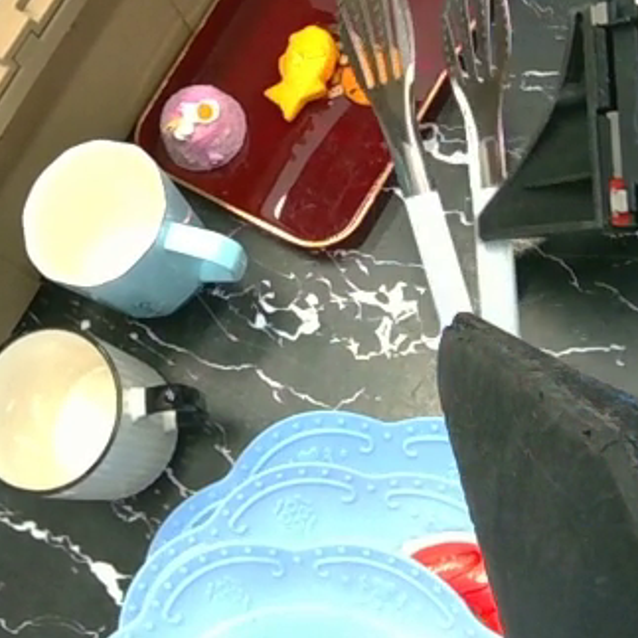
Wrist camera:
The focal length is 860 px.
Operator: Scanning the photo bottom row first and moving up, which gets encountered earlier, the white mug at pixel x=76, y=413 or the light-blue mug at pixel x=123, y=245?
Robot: the white mug
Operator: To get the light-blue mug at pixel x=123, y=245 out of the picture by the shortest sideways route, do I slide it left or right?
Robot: left
